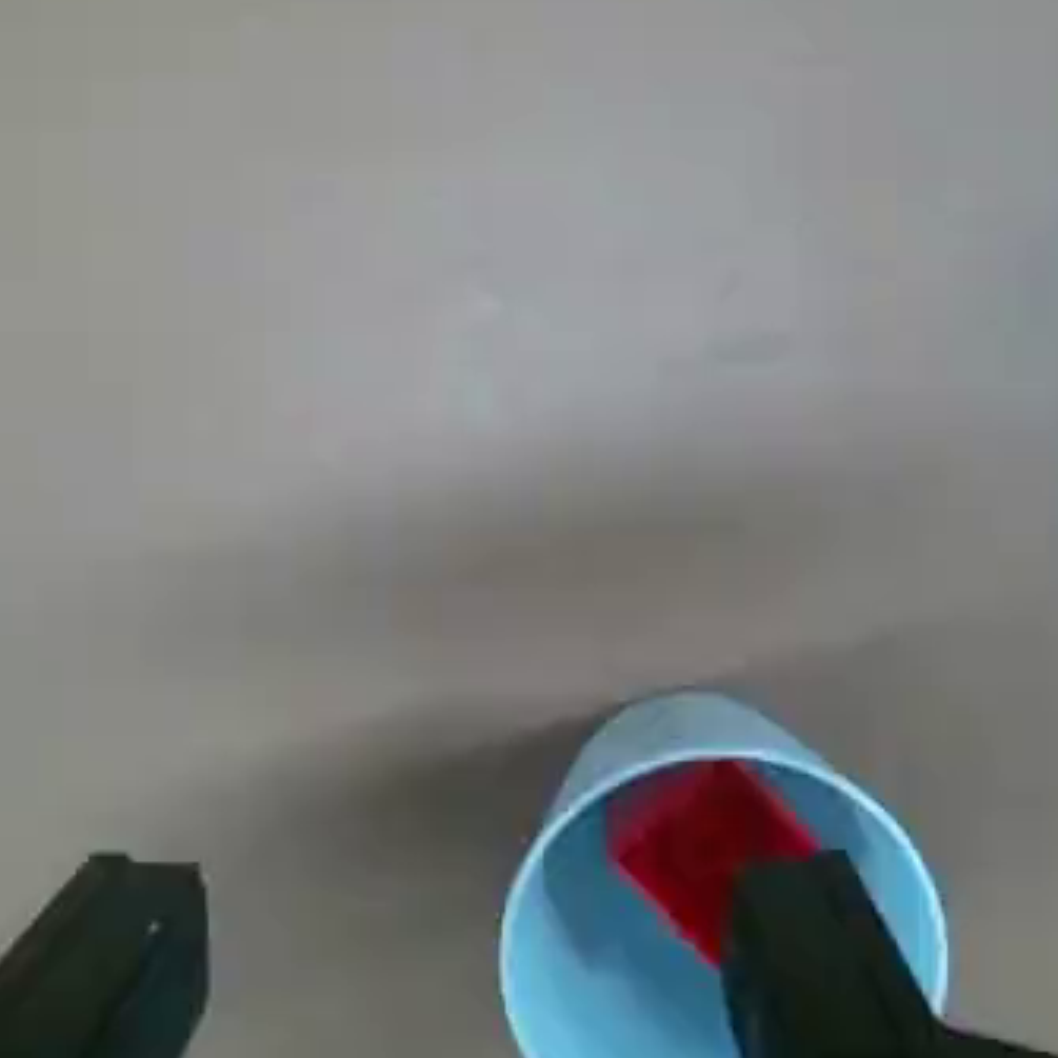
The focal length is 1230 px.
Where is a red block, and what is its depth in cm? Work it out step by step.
Position in the image: (690, 847)
Edge pixels: (647, 902), (772, 786)
Apparent span = sqrt((772 - 647)^2 + (902 - 786)^2) = 171 px
Physical span: about 3.2 cm
Distance = focal length * physical span / apparent span = 1230 * 3.2 / 171 = 23.0 cm
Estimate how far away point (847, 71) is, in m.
0.276
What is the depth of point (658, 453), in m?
0.284
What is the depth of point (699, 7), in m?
0.276
